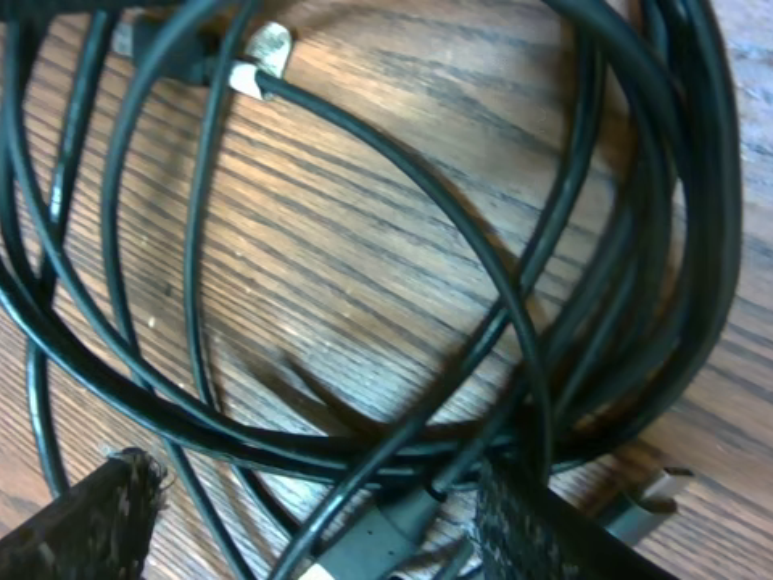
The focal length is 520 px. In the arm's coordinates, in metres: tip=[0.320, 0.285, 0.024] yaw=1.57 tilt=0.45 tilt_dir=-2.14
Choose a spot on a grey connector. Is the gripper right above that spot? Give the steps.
Grey connector: at (641, 508)
Where the gripper would land: (375, 411)
Offset right in the image ≈ 0.054 m
Offset up in the image ≈ -0.004 m
Image right, in the arm's axes = (cos(yaw), sin(yaw)) = (cos(1.57), sin(1.57)) = (0.001, 1.000)
Image up, in the arm's axes = (-sin(yaw), cos(yaw)) = (-1.000, 0.001)
Move = offset right × image right + offset up × image up = 0.054 × (0.001, 1.000) + (-0.004) × (-1.000, 0.001) = (0.004, 0.054) m
Target = tip + move = (0.320, 0.285) + (0.004, 0.054) = (0.324, 0.339) m
Distance to move = √(0.004² + 0.054²) = 0.054 m
Lined up (within 0.02 m)? 0.054 ≥ 0.02, so no
